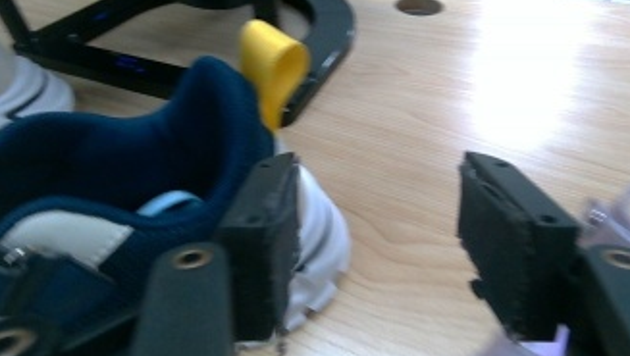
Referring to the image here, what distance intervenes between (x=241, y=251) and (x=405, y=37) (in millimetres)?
341

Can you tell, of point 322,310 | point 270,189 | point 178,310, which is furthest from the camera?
point 322,310

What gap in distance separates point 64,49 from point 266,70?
0.983 ft

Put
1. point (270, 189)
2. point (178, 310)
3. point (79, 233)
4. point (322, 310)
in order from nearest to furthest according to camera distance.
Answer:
point (178, 310) → point (270, 189) → point (79, 233) → point (322, 310)

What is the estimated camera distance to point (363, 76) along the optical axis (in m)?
0.327

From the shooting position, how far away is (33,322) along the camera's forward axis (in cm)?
6.1

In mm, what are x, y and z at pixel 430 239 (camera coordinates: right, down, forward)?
(60, 32, 215)

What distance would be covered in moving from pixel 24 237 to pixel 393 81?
0.861ft

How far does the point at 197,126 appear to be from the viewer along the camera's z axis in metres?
0.164

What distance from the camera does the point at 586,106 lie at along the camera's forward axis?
0.936 ft

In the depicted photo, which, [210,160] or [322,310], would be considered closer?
[210,160]

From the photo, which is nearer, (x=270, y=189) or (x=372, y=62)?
(x=270, y=189)

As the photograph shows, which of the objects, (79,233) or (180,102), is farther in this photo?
(180,102)

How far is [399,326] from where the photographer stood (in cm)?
18.4

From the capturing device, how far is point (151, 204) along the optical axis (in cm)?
17.3

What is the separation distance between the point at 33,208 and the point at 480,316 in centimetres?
17.2

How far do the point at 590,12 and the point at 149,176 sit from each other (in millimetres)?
433

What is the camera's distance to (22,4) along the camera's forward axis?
0.459m

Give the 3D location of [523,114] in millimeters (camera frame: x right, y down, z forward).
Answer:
(146, -45, 282)

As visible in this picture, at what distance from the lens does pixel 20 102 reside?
0.264m

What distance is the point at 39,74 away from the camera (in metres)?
0.280

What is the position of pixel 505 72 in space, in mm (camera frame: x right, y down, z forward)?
(153, -85, 321)

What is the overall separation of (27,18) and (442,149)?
1.425ft
